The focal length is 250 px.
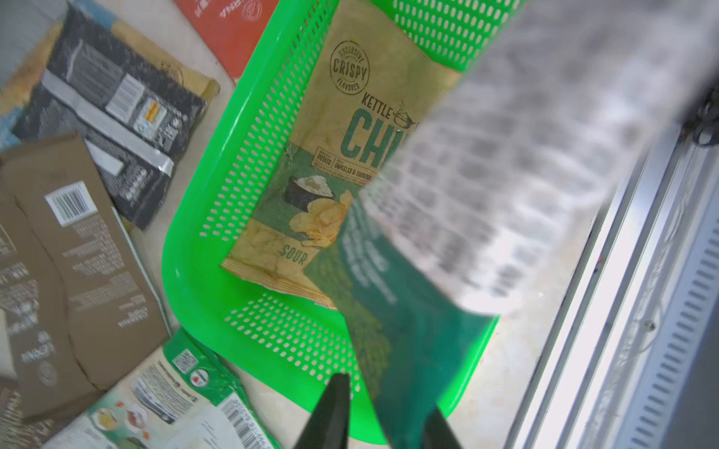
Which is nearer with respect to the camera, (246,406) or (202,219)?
(202,219)

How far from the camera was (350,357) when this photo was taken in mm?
243

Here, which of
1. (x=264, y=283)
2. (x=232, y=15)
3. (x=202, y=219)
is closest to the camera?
(x=202, y=219)

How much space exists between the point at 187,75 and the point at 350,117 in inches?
7.70

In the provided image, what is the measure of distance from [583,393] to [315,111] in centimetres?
39.4

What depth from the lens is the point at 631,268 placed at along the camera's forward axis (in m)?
0.270

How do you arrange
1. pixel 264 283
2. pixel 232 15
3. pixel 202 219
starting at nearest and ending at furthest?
pixel 202 219 → pixel 264 283 → pixel 232 15

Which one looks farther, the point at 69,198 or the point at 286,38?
the point at 69,198

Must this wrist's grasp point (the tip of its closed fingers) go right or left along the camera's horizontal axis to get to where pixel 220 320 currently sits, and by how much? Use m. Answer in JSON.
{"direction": "left", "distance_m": 0.121}

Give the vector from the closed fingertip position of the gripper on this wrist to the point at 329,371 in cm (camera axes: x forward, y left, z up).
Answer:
(12.0, 3.2, -5.9)

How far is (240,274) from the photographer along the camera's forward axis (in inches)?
9.54

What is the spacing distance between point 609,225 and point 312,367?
1.116ft

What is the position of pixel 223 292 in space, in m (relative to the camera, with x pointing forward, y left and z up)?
(0.231, 0.132, -0.049)

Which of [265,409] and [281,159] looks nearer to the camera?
[281,159]

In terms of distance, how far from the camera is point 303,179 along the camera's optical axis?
0.268 metres

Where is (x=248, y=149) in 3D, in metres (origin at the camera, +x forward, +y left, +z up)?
(0.225, 0.106, 0.072)

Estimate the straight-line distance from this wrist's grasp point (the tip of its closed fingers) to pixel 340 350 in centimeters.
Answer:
16.4

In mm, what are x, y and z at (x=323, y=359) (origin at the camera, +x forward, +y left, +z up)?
(226, 39, -104)

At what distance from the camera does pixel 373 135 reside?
0.278 metres

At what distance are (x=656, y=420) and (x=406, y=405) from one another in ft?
1.175

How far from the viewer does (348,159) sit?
0.275 metres

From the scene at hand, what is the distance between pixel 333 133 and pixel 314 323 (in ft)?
0.629

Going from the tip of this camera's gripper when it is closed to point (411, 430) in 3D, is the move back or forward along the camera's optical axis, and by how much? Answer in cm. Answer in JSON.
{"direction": "back", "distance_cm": 2.3}

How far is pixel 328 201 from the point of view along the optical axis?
265mm

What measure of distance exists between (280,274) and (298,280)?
19 millimetres

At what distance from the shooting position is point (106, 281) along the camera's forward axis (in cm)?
27.9

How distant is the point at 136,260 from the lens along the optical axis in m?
0.283
